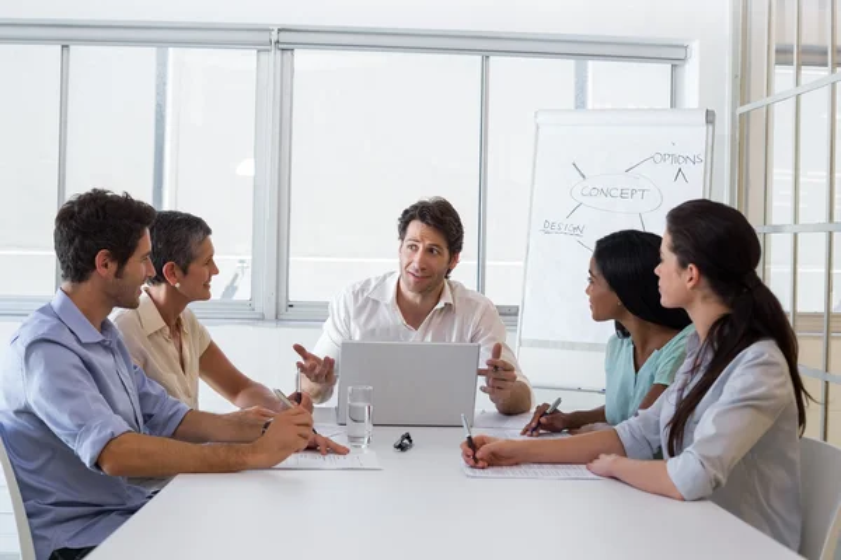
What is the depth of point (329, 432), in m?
2.182
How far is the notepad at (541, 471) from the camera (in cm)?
175.8
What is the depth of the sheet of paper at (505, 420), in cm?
242.6
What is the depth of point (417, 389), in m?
2.203
